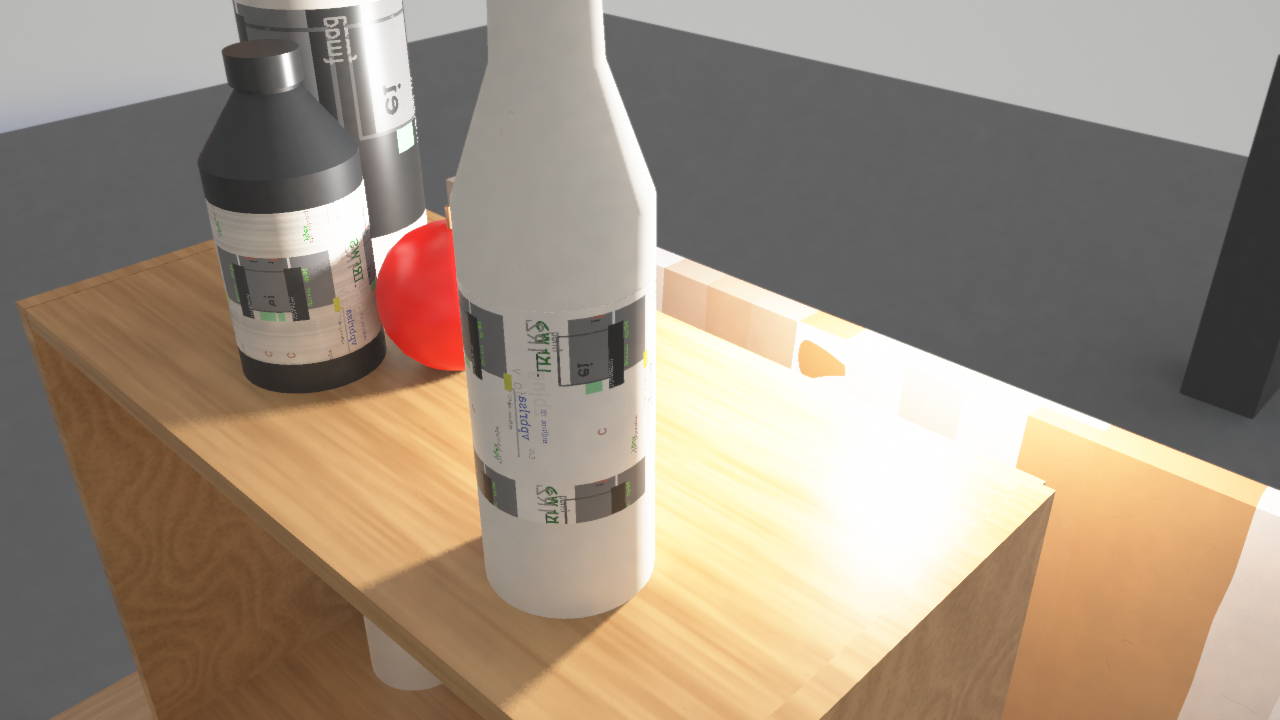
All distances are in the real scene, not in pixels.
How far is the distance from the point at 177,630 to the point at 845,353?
1.488 feet

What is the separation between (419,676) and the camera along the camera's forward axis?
0.733 meters

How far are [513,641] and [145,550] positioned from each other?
1.303 ft

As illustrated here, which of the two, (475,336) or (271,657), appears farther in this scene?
(271,657)

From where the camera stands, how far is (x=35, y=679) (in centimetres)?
188.0

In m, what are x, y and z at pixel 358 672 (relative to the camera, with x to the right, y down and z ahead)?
(-0.196, 0.217, 0.753)

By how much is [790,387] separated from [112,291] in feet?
1.176

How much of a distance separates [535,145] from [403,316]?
0.197 metres

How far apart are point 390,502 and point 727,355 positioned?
0.176 meters

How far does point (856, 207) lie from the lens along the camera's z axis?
370.7cm

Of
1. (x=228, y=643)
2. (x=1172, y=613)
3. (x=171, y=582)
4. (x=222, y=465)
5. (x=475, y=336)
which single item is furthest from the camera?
(x=228, y=643)

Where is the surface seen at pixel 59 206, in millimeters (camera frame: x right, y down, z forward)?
(-2001, -529, 3737)

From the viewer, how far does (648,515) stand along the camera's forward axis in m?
0.362

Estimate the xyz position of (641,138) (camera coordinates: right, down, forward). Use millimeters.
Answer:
(6, -886, 4334)

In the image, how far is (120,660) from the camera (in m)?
1.918

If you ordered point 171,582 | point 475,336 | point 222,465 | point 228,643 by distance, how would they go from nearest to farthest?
1. point 475,336
2. point 222,465
3. point 171,582
4. point 228,643

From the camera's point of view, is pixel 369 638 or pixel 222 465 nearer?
pixel 222 465

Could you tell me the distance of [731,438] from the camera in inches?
17.75

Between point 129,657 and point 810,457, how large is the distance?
6.045ft

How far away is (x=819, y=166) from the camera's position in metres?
4.053

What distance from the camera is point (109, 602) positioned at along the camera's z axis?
80.51 inches

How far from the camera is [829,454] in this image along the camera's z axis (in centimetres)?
44.1

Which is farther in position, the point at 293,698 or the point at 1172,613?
the point at 293,698
